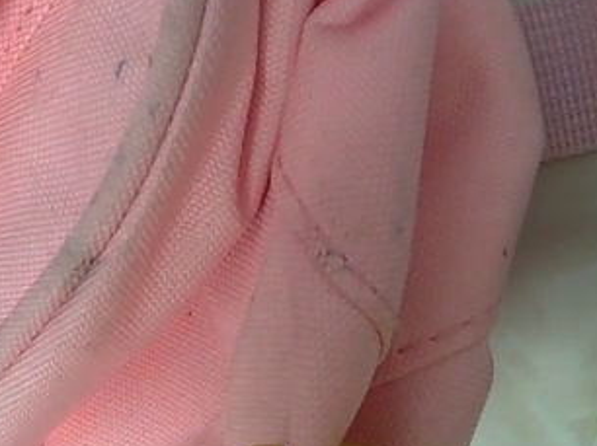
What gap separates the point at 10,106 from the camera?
0.368 ft

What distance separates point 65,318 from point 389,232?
0.048m

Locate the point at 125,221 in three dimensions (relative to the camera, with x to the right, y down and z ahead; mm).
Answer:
(-23, 0, 102)

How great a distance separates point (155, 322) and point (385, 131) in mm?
44

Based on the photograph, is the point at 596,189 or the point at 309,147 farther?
the point at 596,189

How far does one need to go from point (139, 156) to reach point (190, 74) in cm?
1.3

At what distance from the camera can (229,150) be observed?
10.2 centimetres

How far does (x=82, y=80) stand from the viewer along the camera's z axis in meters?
0.105

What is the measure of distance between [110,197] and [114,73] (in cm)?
1.7

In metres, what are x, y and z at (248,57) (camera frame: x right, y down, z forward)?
(-0.007, -0.022, 0.100)

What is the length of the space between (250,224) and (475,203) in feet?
0.100

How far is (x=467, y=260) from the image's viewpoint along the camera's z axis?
0.104 metres

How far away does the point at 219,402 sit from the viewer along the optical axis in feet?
0.371

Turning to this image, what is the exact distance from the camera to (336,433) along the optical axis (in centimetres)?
8.6

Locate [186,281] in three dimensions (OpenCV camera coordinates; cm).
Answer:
(-1.6, 0.8, 10.8)

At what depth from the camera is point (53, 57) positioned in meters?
0.109

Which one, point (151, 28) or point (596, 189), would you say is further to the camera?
point (596, 189)

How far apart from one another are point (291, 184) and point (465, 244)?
0.085 ft

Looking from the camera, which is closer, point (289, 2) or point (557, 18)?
point (289, 2)

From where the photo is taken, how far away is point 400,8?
94 mm

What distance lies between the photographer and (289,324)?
92 millimetres
